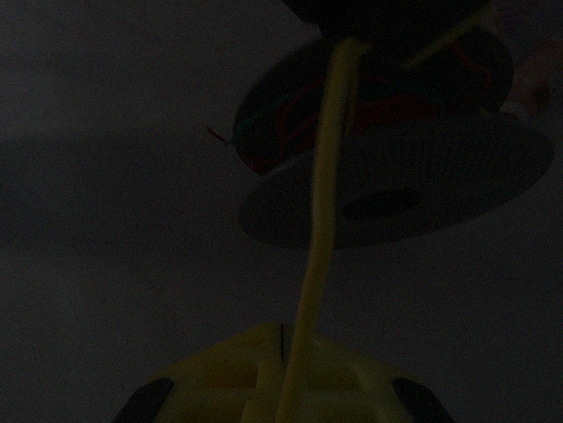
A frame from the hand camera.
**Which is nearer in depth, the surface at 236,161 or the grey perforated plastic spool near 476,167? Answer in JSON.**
{"answer": "grey perforated plastic spool near 476,167"}

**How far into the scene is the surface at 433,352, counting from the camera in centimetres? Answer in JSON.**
{"answer_cm": 30.1}

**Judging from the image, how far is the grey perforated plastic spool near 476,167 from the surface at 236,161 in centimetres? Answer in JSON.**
{"answer_cm": 23.8}

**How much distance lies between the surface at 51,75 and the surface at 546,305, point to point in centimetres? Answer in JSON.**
{"answer_cm": 57.5}

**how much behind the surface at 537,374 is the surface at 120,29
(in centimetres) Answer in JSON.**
{"answer_cm": 13.1}

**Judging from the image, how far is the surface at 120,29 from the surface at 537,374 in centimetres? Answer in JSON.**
{"answer_cm": 57.5}

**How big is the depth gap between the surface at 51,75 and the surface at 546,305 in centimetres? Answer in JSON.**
{"answer_cm": 7.9}

